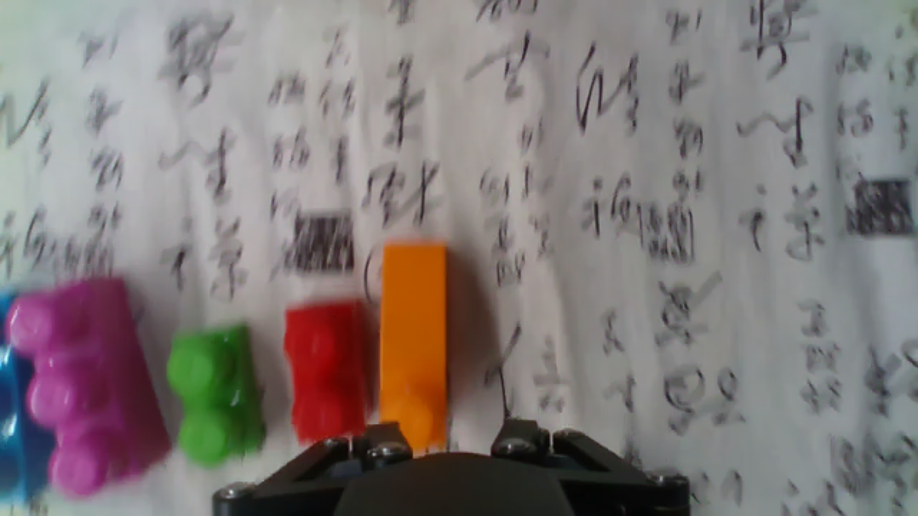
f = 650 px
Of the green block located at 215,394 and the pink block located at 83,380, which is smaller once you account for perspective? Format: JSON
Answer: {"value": "green block"}
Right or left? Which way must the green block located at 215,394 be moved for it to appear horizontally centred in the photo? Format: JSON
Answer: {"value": "right"}
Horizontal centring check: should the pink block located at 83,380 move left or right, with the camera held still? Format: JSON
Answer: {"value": "right"}
